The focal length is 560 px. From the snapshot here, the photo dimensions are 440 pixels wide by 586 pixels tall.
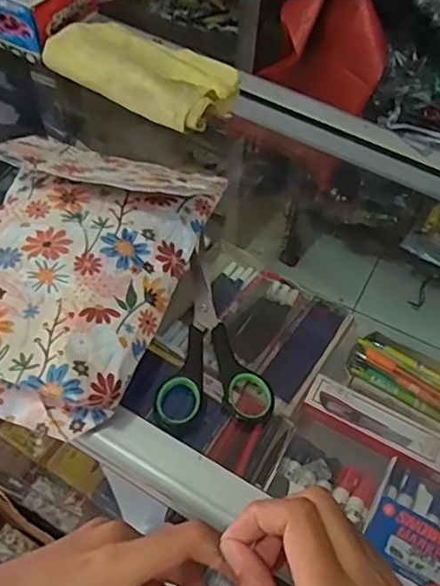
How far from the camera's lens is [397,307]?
5.617 ft

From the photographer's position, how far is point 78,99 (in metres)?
1.465

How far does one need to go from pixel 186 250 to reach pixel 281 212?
4.535ft

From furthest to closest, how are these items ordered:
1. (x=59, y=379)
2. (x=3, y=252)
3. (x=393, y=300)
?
(x=393, y=300), (x=3, y=252), (x=59, y=379)

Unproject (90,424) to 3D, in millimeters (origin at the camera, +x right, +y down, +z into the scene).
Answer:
(-77, 78, 332)

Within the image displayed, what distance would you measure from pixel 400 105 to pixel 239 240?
694mm

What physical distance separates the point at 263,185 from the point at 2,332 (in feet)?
4.147

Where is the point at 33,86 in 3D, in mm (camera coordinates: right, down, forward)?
(-460, -509, 1388)

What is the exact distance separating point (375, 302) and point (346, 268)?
139 mm

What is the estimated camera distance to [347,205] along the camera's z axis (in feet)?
4.781

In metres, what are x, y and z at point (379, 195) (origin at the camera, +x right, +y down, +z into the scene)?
(0.401, -0.245, 1.401)

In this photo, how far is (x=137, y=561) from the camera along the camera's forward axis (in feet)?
0.801

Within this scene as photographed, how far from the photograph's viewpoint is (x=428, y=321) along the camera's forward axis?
1680 millimetres

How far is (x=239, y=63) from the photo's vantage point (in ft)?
3.951

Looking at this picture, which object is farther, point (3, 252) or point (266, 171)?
point (266, 171)

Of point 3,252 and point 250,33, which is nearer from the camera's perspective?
point 3,252

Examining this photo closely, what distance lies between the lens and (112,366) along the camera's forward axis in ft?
1.063

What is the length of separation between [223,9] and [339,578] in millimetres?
1416

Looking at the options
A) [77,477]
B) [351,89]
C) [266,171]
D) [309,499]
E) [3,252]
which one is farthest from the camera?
[266,171]

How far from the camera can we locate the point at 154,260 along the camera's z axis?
1.213 ft

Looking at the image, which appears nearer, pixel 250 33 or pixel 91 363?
pixel 91 363

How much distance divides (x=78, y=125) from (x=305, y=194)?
63.9cm

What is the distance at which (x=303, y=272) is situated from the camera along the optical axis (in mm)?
1752
